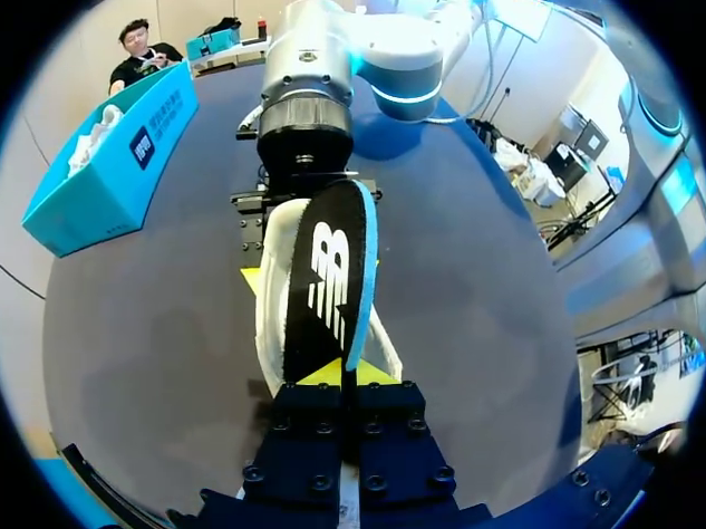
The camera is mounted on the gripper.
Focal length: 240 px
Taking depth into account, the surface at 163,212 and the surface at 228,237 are 130 millimeters apart.
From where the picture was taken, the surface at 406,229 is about 284 millimeters away.
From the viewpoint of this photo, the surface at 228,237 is 247 millimeters away.
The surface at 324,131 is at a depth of 128 millimeters.
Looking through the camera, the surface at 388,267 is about 258 millimeters away.
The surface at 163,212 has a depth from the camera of 249 millimeters.
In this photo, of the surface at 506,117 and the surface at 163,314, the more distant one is the surface at 506,117.
